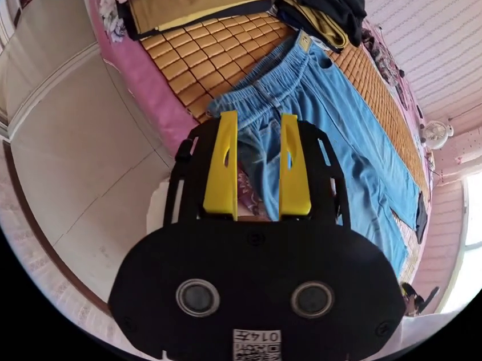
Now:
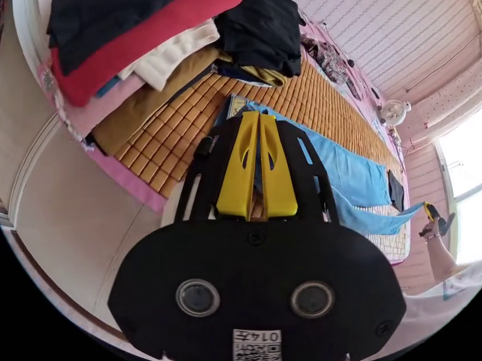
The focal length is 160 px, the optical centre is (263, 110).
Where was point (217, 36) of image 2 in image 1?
out of view
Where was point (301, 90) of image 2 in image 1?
[355, 68]
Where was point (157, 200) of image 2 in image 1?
[168, 107]
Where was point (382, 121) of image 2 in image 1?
[422, 140]
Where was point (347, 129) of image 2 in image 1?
[393, 128]
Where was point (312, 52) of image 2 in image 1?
[367, 43]
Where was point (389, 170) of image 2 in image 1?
[421, 192]
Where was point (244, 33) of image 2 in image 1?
out of view
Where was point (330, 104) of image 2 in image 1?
[381, 97]
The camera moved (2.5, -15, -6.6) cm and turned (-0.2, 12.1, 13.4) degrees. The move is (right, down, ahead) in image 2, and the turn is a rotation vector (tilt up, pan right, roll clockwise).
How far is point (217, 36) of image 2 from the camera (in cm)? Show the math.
Same point in image 1: out of view, so can't triangulate
Depth: about 28.1 cm
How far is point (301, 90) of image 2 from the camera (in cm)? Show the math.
Same point in image 1: (355, 68)
Lens distortion: too large to triangulate
Depth: about 71.1 cm
